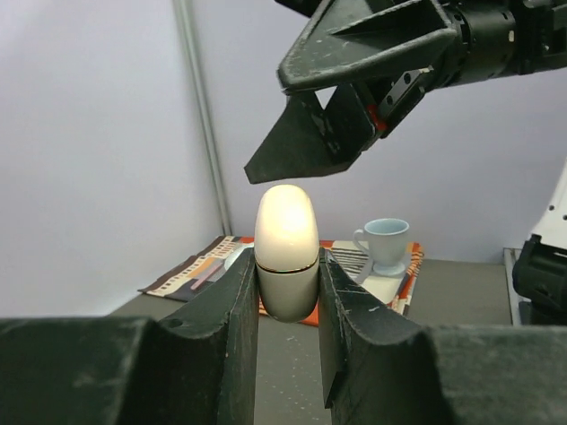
The range from the camera to the cream charging case located at (287, 248) is 4.6 in.
The range from the camera to the spot at pixel (245, 339) is 3.7 in.
The range from the camera to the spot at pixel (172, 152) is 35.0 in.
The range from the camera to the spot at pixel (391, 221) is 28.5 in.
The range from the camera to the spot at pixel (45, 107) is 24.7 in.
The range from the camera to the spot at pixel (260, 287) is 5.0 in.
The vector from the spot at pixel (245, 339) to the cream charging case located at (287, 248) has a length of 1.4 in.
